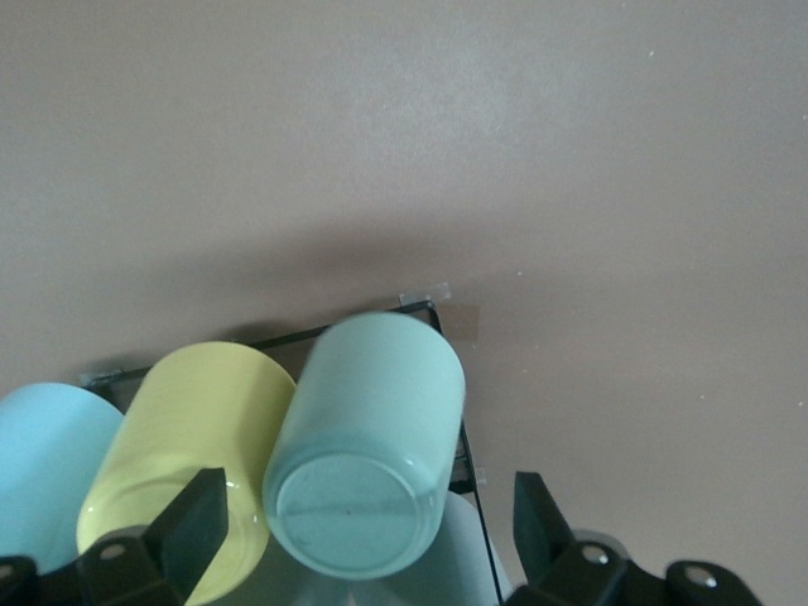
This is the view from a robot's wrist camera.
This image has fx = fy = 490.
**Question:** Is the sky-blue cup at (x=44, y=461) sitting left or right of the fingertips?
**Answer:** left

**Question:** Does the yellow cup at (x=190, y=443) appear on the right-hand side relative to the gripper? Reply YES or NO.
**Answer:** NO

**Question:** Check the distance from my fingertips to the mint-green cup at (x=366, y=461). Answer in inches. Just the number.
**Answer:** 0.6

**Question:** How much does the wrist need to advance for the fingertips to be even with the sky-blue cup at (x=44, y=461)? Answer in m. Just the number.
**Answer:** 0.024

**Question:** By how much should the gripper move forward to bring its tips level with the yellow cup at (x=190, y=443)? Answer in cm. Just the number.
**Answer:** 0.6

